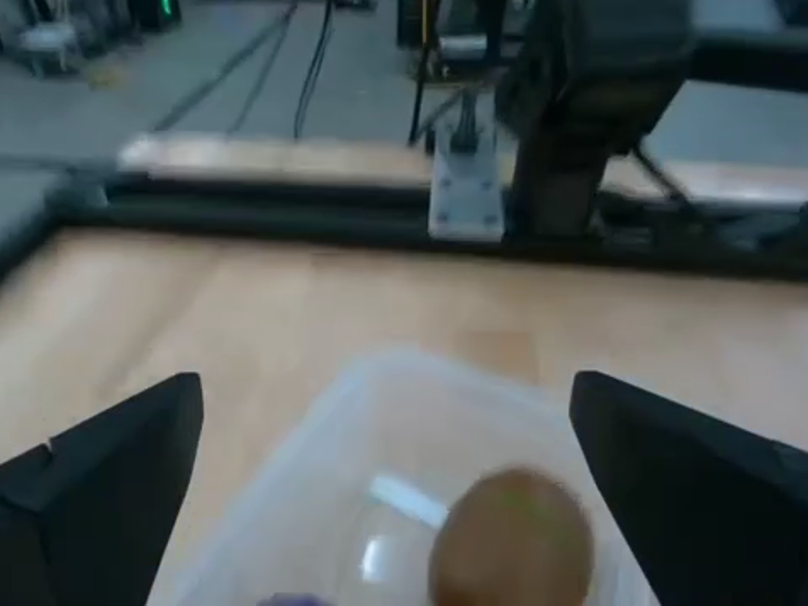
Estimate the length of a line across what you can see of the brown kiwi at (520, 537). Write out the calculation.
Actual size: about 5.1 cm
Edge pixels: (437, 537), (591, 537)
Size in the image = 591 - 437 = 154 px
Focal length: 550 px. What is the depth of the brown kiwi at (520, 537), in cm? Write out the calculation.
Distance = focal length * actual size / size in the image = 550 * 5.1 / 154 = 18.2 cm
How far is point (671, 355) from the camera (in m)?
0.304
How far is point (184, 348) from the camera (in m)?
0.323
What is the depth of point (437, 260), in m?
0.385
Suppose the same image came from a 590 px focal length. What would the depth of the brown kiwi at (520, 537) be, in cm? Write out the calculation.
Distance = focal length * actual size / size in the image = 590 * 5.1 / 154 = 19.5 cm
